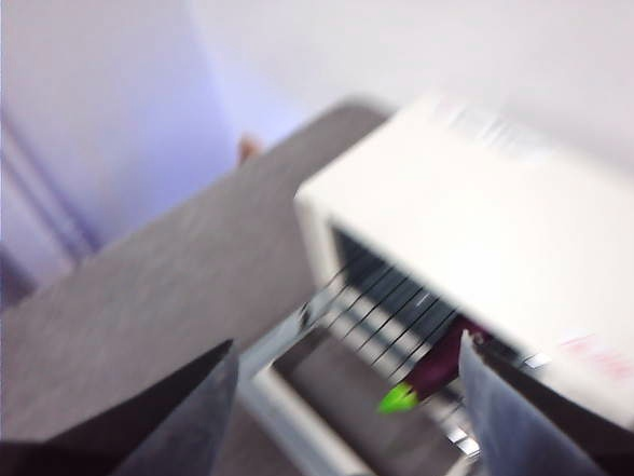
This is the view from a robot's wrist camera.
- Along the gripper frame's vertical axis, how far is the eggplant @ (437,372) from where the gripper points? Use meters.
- Go 0.196 m down.
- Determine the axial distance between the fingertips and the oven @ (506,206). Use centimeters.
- About 31.4 cm, forward only.
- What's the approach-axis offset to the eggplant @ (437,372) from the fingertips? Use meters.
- 0.274 m from the fingertips.
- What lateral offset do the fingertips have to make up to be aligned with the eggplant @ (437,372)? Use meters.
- 0.080 m to the right, approximately.
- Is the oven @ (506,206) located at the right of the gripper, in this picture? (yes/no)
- yes
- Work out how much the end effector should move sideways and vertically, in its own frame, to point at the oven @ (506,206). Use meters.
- Go 0.140 m to the right and 0.045 m down.
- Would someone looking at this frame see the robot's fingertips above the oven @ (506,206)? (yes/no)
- No.
